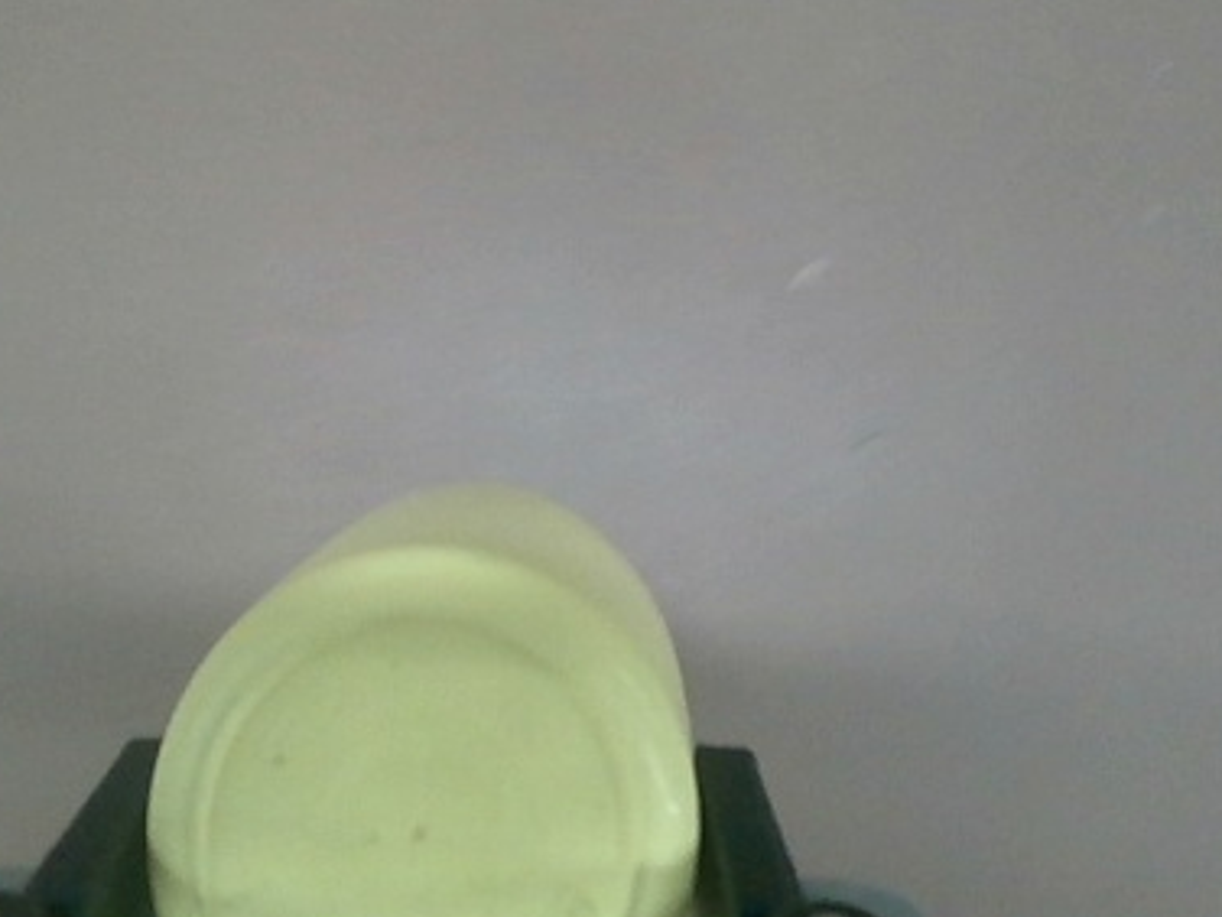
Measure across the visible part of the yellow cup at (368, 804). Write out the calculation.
Actual span ≈ 5.3 cm
Edges: (151, 804), (693, 804)
Apparent span = 693 − 151 = 542 px
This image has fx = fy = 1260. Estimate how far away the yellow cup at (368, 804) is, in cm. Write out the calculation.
Distance = focal length × actual span / apparent span = 1260 × 5.3 / 542 = 12.3 cm
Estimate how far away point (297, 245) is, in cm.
32.8
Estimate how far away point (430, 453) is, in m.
0.319
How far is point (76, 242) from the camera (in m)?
0.328
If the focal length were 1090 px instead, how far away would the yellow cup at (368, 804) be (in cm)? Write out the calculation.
Distance = focal length × actual span / apparent span = 1090 × 5.3 / 542 = 10.7 cm
